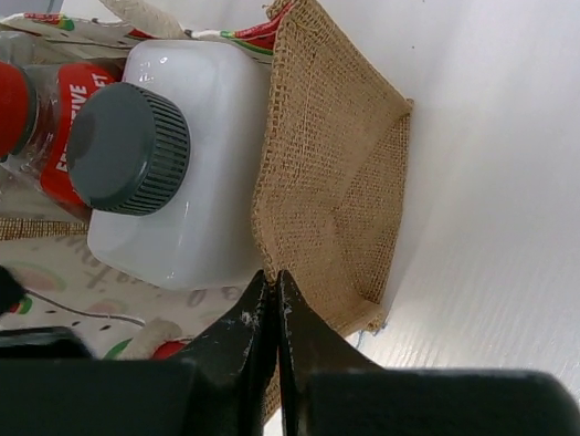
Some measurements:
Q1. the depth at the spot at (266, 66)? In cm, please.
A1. I'd estimate 13.2 cm.

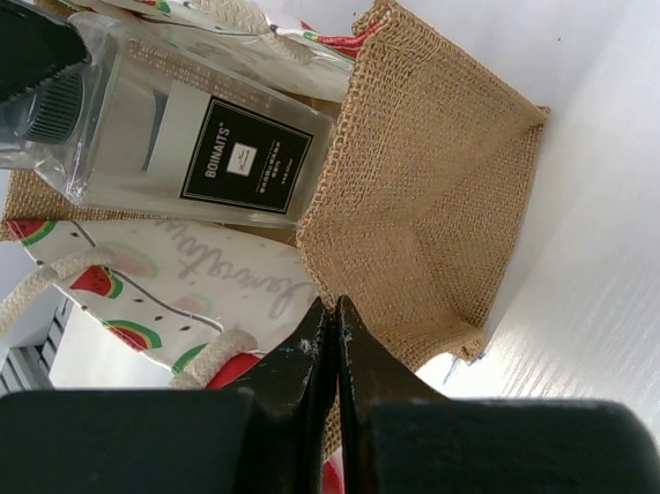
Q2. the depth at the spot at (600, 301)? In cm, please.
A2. I'd estimate 20.9 cm.

